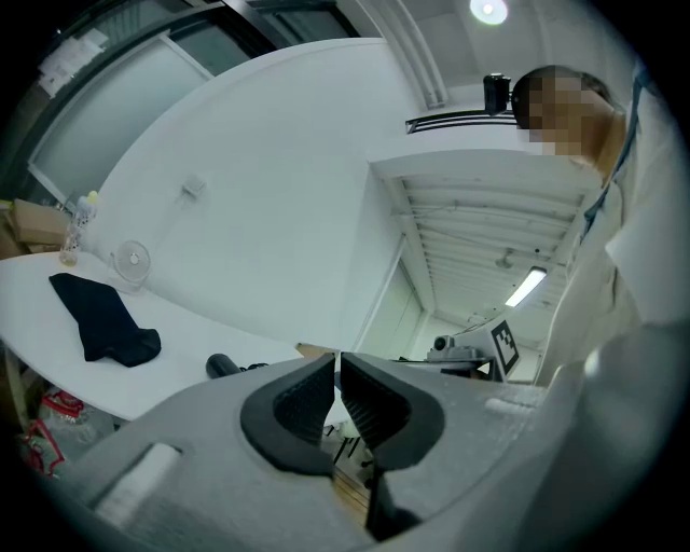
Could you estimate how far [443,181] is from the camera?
4.582 ft

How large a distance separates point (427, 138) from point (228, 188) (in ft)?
4.905

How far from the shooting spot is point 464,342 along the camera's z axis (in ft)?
0.521

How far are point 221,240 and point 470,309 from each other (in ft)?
16.641

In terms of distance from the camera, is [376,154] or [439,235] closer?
[376,154]

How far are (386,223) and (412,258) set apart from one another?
1141 mm

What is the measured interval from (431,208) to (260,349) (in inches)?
84.64

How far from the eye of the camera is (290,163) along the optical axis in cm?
85.8

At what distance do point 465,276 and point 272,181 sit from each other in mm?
3281

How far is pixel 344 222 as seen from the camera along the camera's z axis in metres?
1.304

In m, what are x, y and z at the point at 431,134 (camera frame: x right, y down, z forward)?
(0.749, -1.167, 1.012)

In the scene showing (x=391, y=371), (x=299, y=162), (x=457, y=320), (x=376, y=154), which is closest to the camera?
(x=391, y=371)

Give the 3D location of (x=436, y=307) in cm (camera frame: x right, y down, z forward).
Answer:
(295.8, 108.9, 466.5)

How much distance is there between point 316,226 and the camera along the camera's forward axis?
111.0cm

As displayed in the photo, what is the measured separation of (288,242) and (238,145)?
0.619 m

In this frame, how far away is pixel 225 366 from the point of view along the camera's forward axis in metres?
0.323

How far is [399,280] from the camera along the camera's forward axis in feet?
9.468

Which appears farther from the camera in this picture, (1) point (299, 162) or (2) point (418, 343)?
(2) point (418, 343)

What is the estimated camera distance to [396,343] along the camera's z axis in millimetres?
3522

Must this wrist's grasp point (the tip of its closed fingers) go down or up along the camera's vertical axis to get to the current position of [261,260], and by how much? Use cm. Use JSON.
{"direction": "up", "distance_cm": 12.8}

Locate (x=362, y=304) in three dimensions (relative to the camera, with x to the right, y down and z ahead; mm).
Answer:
(227, 346, 1772)

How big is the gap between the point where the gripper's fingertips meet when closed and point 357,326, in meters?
1.757

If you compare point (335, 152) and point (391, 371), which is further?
point (335, 152)

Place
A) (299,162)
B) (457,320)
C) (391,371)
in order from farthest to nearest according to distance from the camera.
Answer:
(457,320) → (299,162) → (391,371)

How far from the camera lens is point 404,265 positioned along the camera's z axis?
2.900m

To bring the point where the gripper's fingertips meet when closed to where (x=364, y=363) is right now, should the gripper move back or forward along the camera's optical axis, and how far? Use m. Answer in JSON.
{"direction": "back", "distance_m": 0.019}

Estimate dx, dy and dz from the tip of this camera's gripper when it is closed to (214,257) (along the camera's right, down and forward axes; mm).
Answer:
(-646, -134, 578)
